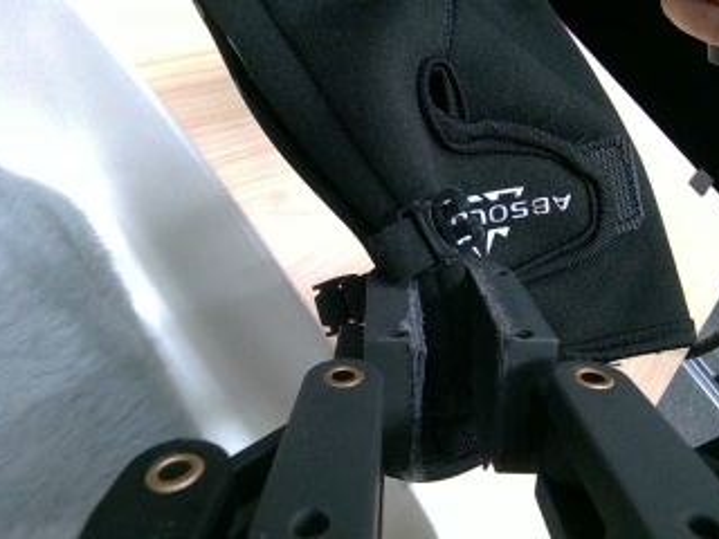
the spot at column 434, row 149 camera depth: 10 centimeters
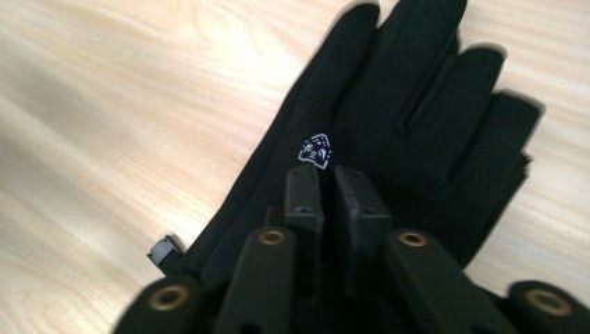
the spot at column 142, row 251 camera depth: 15 centimeters
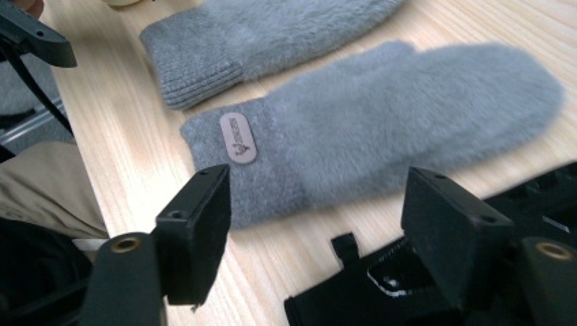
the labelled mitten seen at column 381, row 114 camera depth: 17 centimeters
